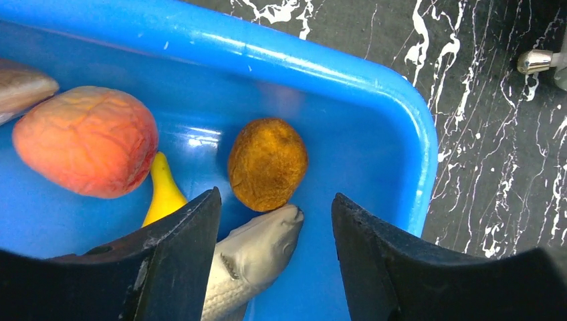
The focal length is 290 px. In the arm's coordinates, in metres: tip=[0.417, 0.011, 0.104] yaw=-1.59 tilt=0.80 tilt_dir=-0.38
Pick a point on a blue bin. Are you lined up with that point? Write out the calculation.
Blue bin: at (251, 65)
Where the gripper would land if it went straight down: (256, 185)
Gap right in the image ≈ -0.021 m
Gap up in the image ≈ 0.059 m
Image right, in the arm's axes = (cos(yaw), sin(yaw)) = (cos(-1.59), sin(-1.59)) = (-0.019, -1.000)
Image up, in the arm's axes = (-sin(yaw), cos(yaw)) = (1.000, -0.019)
Move = gap right * image right + gap up * image up = -0.021 * (-0.019, -1.000) + 0.059 * (1.000, -0.019) = (0.059, 0.020) m
Target = tip + move = (0.417, 0.011) + (0.059, 0.020) = (0.476, 0.031) m
Length of the move = sqrt(0.059^2 + 0.020^2) = 0.062 m
Lined up (within 0.02 m)? 0.062 >= 0.02, so no
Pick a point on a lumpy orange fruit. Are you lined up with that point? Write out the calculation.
Lumpy orange fruit: at (85, 135)
Where the gripper would land if it went straight down: (256, 185)
Gap right in the image ≈ -0.087 m
Gap up in the image ≈ 0.033 m
Image right, in the arm's axes = (cos(yaw), sin(yaw)) = (cos(-1.59), sin(-1.59)) = (-0.019, -1.000)
Image up, in the arm's axes = (-sin(yaw), cos(yaw)) = (1.000, -0.019)
Move = gap right * image right + gap up * image up = -0.087 * (-0.019, -1.000) + 0.033 * (1.000, -0.019) = (0.035, 0.086) m
Target = tip + move = (0.417, 0.011) + (0.035, 0.086) = (0.452, 0.097) m
Length of the move = sqrt(0.035^2 + 0.086^2) = 0.093 m
Lined up (within 0.02 m)? 0.093 >= 0.02, so no
